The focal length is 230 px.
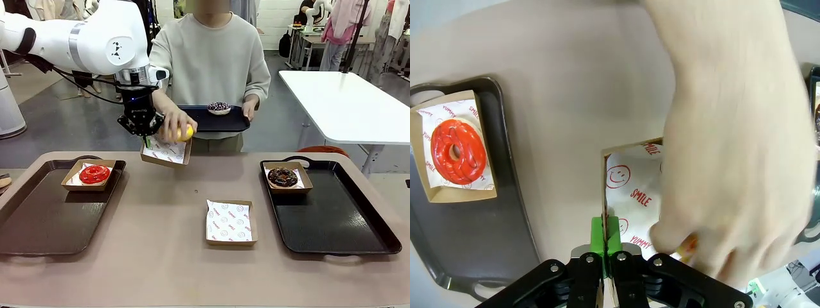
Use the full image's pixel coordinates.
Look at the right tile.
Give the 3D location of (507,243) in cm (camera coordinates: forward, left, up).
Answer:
(34.7, 17.3, -14.1)

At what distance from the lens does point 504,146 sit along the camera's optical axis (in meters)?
0.30

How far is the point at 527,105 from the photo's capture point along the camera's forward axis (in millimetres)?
291

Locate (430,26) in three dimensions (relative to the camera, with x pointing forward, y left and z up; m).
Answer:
(0.234, 0.276, 0.202)

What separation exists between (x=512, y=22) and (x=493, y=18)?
32 mm

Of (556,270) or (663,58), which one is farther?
(663,58)

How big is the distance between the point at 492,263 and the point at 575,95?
33.1cm

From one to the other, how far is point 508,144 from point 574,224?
0.16 meters

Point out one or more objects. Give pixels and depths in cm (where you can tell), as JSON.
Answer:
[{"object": "red donut", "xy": [456, 151], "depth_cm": 26.4}, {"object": "cardboard box", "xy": [630, 144]}]

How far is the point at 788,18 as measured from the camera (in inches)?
10.43

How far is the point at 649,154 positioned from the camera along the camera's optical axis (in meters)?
0.15

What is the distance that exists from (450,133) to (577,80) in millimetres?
182

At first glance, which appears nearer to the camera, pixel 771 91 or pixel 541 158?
pixel 771 91

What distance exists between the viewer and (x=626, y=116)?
30.8 cm

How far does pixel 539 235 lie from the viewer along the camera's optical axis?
353 mm

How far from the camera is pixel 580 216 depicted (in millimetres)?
347

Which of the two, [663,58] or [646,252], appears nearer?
[646,252]

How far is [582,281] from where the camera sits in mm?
83
